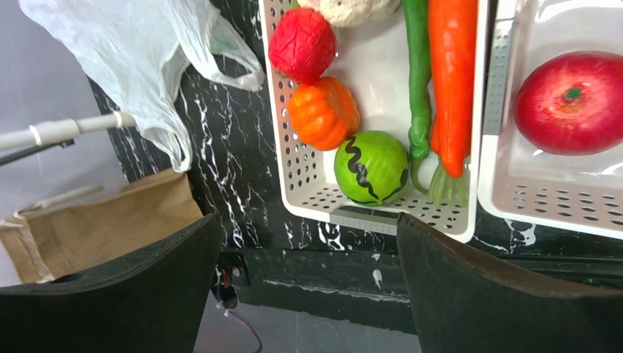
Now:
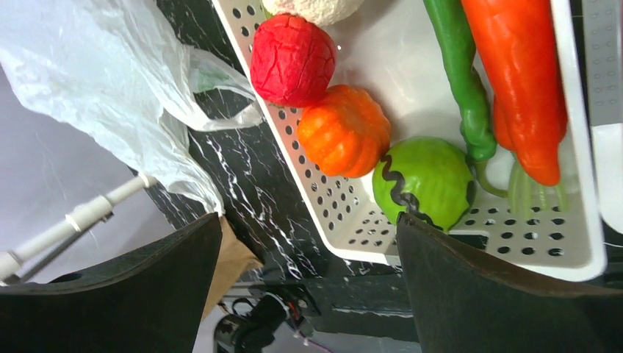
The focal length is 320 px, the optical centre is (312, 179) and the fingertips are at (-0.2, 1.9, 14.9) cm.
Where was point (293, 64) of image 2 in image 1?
[306, 45]
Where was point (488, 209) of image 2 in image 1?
[413, 199]
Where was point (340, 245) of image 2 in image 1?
[295, 203]
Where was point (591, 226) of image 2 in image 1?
[470, 209]
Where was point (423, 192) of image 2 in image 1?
[372, 166]
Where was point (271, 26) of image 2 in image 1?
[298, 13]
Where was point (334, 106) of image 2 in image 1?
[324, 88]
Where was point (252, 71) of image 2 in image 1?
[272, 41]
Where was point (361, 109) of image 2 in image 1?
[342, 99]
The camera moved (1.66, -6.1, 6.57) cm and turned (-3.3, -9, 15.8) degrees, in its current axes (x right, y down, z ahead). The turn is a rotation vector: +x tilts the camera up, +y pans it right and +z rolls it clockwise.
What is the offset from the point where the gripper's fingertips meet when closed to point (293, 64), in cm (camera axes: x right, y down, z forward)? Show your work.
In image 1: (306, 45)
Lens distortion: small
With the camera's turn undone = (306, 45) rotated by (3.3, 9, -15.8) degrees = (316, 23)
Parallax in y = 23 − 64 = -41 px
Pixels from centre = 23 − 179 = -156 px
Depth = (focal length × move down − pixels from centre × move ahead) / parallax = (320 × (-6.1) − (-156) × 6.57) / (-41) = (-1952 − (-1024.92)) / (-41) = -927.08 / (-41) = 22.6 cm
Right of the camera = (x − centre x) × depth / focal length = (293 − 312) × 22.6 / 320 = -1.3 cm
Down from the camera = (y − centre y) × depth / focal length = (64 − 179) × 22.6 / 320 = -8.1 cm
Offset = (right, down, depth) − fingertips = (-1.3, -8.1, 22.6) − (-0.2, 1.9, 14.9) = (-1.1, -10.0, 7.7) cm
Would the fingertips close on that exact spot? no
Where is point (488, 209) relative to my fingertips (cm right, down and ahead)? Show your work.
In image 1: (413, 199)
Lens distortion: small
With the camera's turn undone = (413, 199) rotated by (3.3, 9, -15.8) degrees = (470, 144)
Parallax in y = 144 − 209 = -65 px
Pixels from centre = 144 − 179 = -35 px
Depth = (focal length × move down − pixels from centre × move ahead) / parallax = (320 × (-6.1) − (-35) × 6.57) / (-65) = (-1952 − (-229.95)) / (-65) = -1722.05 / (-65) = 26.5 cm
Right of the camera ≈ 14.8 cm
Down from the camera ≈ 2.5 cm
Offset = (right, down, depth) − fingertips = (14.8, 2.5, 26.5) − (-0.2, 1.9, 14.9) = (15.0, 0.6, 11.6) cm
Would the fingertips close on that exact spot? no
